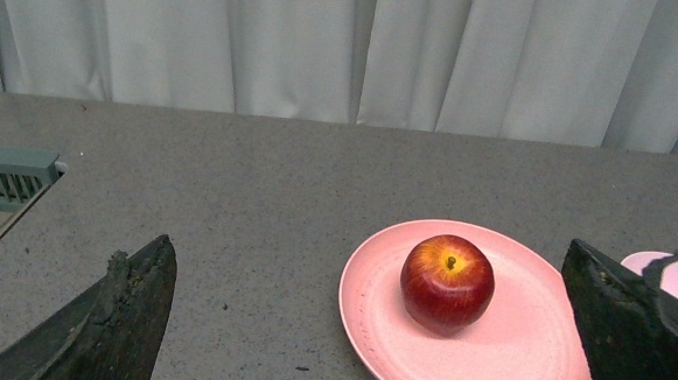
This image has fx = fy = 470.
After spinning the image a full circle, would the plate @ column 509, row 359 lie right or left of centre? right
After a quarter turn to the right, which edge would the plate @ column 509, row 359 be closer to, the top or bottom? bottom
